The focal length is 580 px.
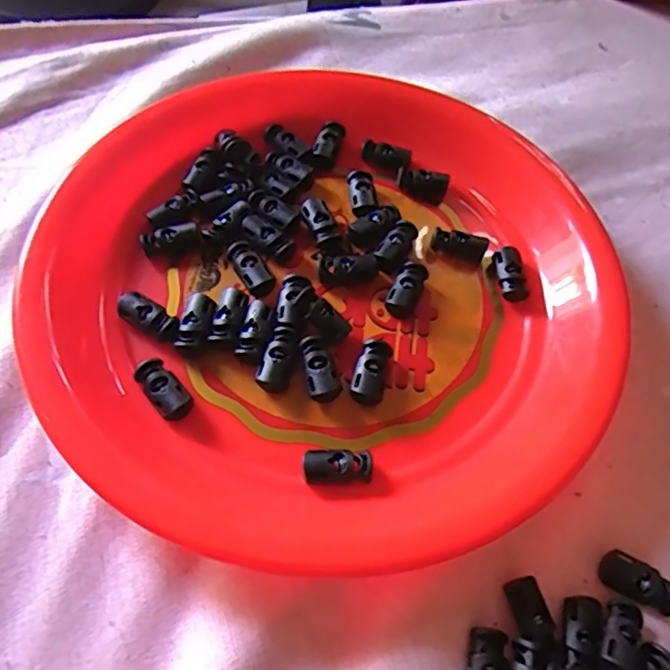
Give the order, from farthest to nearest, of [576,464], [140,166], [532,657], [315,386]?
[140,166], [315,386], [576,464], [532,657]

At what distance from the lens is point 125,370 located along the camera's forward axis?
246 millimetres

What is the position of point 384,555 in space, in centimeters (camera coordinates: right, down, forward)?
(1.7, 7.5, 19.8)

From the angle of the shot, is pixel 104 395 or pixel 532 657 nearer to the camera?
pixel 532 657

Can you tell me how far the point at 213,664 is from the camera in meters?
0.197

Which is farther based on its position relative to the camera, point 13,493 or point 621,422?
point 621,422

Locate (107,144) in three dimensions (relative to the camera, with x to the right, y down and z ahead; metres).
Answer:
(-0.112, -0.094, 0.287)

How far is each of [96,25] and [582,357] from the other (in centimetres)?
34.6

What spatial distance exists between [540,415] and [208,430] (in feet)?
0.451

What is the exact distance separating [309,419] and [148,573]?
0.274 feet

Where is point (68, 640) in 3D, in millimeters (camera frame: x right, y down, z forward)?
(-92, 105, 201)

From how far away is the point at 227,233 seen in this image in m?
0.283

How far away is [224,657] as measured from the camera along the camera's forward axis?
197 mm

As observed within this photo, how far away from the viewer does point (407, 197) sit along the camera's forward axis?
1.027ft

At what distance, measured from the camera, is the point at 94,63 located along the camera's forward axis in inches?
13.50

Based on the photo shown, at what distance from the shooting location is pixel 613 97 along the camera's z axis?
0.371 m

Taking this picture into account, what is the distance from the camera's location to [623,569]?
0.222 metres

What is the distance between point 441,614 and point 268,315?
136 mm

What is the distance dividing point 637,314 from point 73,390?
0.871ft

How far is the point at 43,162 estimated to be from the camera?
31.1 centimetres

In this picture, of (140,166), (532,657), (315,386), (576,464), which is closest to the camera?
(532,657)

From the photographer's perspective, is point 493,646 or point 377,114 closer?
point 493,646
